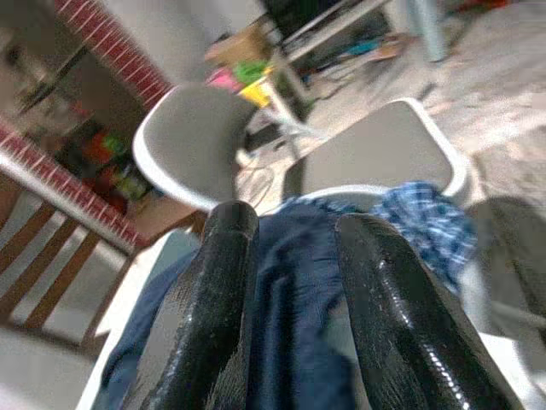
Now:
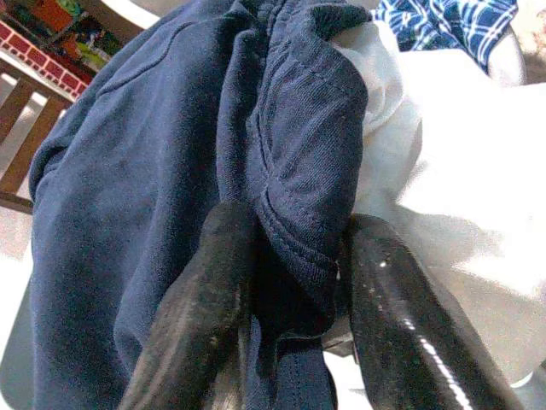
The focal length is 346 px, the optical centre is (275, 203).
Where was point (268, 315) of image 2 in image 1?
out of view
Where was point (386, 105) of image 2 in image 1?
hidden
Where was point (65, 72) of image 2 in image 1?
[106, 206]
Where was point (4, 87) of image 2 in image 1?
[53, 223]
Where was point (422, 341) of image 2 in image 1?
on the gripper
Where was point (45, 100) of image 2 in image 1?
[85, 234]
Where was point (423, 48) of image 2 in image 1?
hidden
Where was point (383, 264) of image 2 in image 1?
on the gripper
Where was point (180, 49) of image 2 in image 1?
hidden
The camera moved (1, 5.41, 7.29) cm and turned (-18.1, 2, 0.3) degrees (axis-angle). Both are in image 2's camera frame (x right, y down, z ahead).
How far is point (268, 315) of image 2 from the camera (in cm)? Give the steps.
In image 1: out of view, so can't triangulate
Depth by eye ≈ 8.5 cm
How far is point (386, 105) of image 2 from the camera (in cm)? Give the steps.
In image 1: hidden, so can't triangulate
Depth by eye ≈ 12.4 cm
